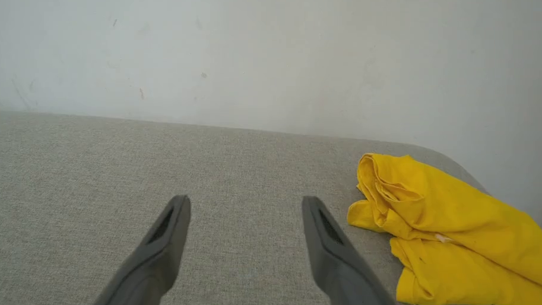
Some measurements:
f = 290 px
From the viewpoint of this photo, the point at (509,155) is 25.5 inches away.
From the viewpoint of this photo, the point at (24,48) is 20.4 inches away.
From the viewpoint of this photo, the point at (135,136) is 15.7 inches away.
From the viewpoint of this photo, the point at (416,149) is 19.5 inches away.
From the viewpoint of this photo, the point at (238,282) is 8.9 inches away.
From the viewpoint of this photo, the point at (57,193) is 10.7 inches away.
